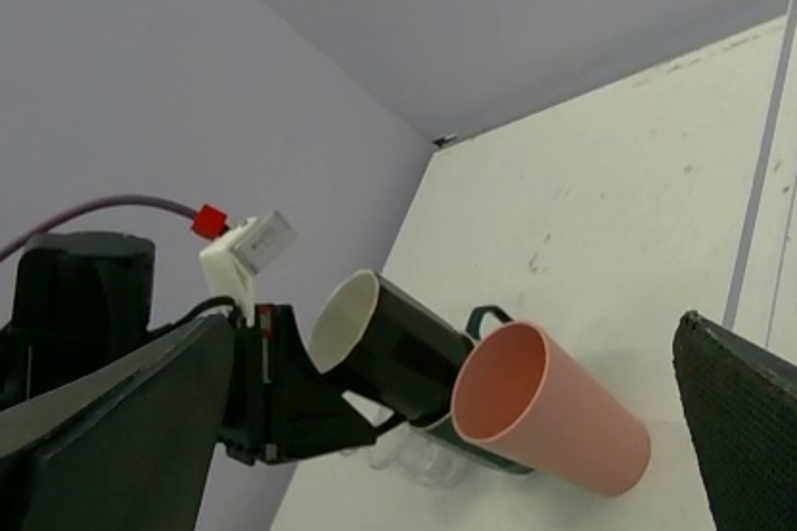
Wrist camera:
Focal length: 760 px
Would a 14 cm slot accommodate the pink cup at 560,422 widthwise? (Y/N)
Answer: Y.
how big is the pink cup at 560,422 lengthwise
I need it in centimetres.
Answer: 14.1 cm.
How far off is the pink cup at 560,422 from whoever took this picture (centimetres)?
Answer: 46.7 cm.
